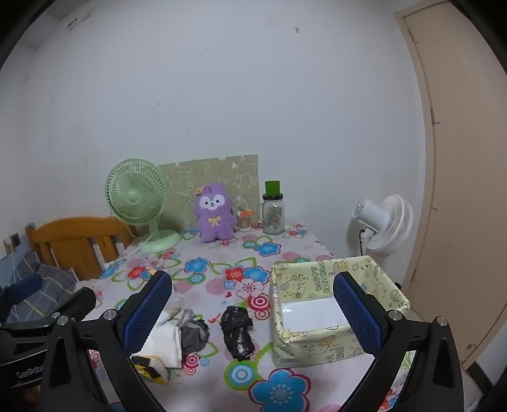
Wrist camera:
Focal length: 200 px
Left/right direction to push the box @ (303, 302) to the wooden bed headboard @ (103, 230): left.
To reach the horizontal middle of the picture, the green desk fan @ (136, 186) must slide right.
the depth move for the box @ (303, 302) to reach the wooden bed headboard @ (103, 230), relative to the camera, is farther
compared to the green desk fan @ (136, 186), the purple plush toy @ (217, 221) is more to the right in this shot.
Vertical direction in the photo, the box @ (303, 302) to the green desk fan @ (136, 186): up.
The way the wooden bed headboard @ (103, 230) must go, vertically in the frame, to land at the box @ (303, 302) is down.
